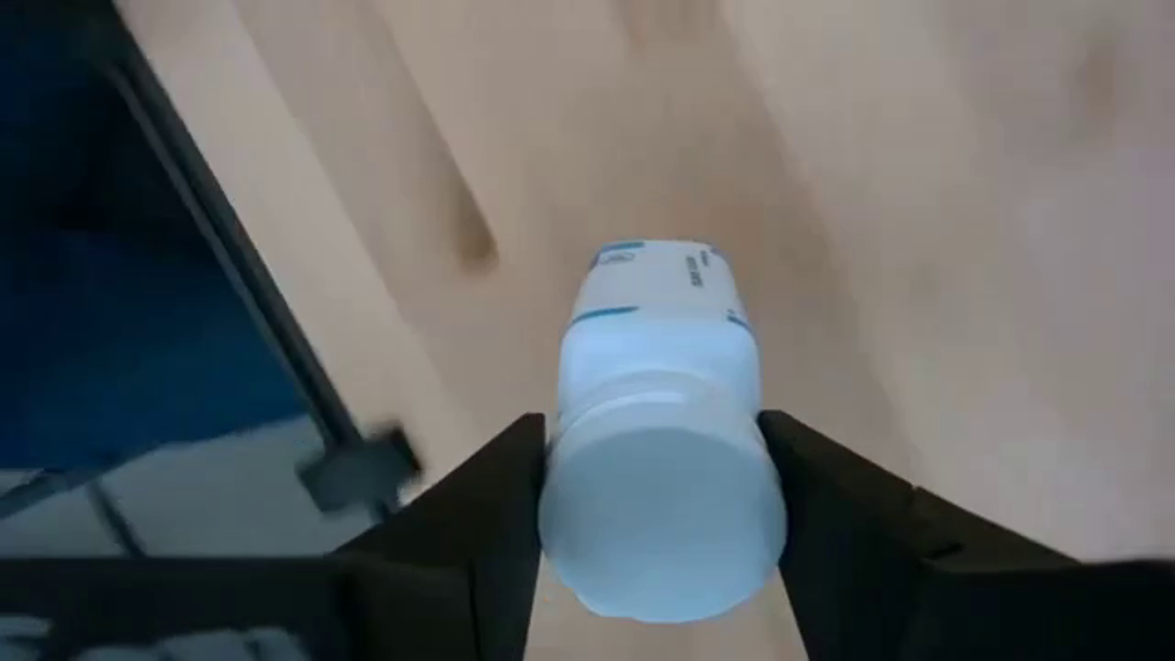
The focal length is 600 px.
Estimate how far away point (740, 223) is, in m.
0.178
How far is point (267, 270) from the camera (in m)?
0.232
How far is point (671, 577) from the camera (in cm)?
8.8
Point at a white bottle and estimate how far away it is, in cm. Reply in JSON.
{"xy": [660, 450], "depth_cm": 8.5}
